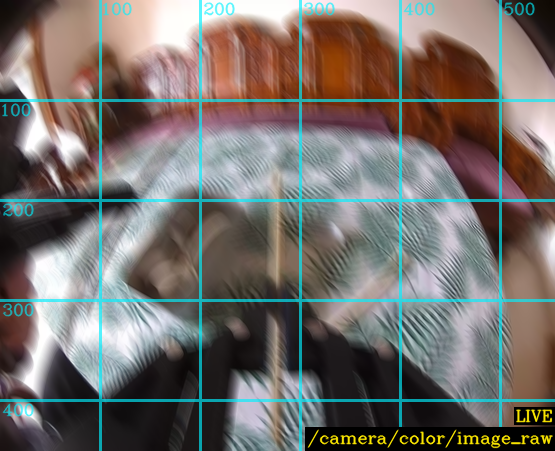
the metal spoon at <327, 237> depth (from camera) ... 12.3 inches
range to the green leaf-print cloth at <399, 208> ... 14.0 inches
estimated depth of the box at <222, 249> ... 11.6 inches
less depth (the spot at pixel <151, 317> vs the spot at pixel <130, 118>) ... the spot at pixel <151, 317>
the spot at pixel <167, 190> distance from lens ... 18.6 inches
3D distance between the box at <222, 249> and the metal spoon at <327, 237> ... 6.1 inches
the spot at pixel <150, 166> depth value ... 23.3 inches
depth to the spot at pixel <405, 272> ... 10.7 inches
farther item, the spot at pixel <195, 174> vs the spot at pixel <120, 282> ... the spot at pixel <195, 174>
